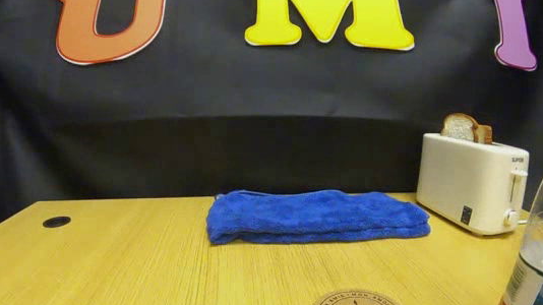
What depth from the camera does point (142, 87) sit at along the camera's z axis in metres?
0.59

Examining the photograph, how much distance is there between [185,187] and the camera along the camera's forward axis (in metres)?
0.62

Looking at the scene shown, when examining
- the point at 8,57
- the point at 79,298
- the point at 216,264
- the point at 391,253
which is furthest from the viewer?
the point at 8,57

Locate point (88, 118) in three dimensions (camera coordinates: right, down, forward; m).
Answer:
(-0.368, -0.096, 0.586)

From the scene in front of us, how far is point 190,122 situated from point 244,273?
0.36m

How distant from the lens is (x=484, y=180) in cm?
42.0

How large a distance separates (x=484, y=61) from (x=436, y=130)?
23.5 centimetres

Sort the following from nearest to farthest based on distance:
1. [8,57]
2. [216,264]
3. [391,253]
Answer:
[216,264] → [391,253] → [8,57]

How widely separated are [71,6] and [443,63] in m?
0.84

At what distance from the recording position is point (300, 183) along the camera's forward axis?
623mm

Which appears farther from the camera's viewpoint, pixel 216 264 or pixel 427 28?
pixel 427 28

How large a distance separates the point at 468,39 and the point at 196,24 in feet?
1.89

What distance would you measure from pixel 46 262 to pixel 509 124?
3.019ft

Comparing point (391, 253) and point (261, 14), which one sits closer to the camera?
point (391, 253)

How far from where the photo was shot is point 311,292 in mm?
292

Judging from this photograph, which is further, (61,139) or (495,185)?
(61,139)

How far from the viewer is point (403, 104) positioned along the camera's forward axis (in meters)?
0.60

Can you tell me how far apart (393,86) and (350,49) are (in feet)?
0.38

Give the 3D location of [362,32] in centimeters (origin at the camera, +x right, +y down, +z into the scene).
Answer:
(18.4, -28.3, 59.5)

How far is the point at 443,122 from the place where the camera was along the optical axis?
607 mm

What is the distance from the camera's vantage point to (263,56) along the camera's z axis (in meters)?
0.60

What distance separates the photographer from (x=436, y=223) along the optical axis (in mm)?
500

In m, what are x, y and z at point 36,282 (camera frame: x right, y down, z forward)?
(-0.265, 0.153, 0.262)
